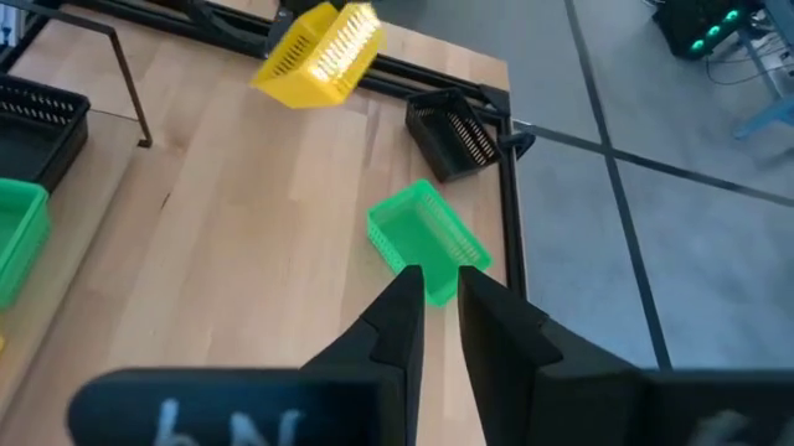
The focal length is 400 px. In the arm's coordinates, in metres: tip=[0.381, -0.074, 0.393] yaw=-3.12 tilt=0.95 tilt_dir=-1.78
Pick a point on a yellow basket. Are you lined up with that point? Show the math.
Yellow basket: pixel (315, 66)
Where the gripper would land if lowered straight down: (295, 418)
Gap right in the image ≈ -0.041 m, after correcting for the viewing angle (in raw pixels, the point is right of the landing spot)
Gap up in the image ≈ 0.273 m
Image right, in the arm's axes = (cos(yaw), sin(yaw)) = (cos(-3.12), sin(-3.12)) = (-1.000, -0.022)
Image up, in the arm's axes = (-sin(yaw), cos(yaw)) = (0.022, -1.000)
Move = gap right * image right + gap up * image up = -0.041 * (-1.000, -0.022) + 0.273 * (0.022, -1.000) = (0.047, -0.272) m
New position = tip + move = (0.381, -0.074) + (0.047, -0.272) = (0.428, -0.346) m
Length of the move = sqrt(0.047^2 + (-0.272)^2) = 0.276 m
Lined up (within 0.02 m)? 0.276 >= 0.02, so no
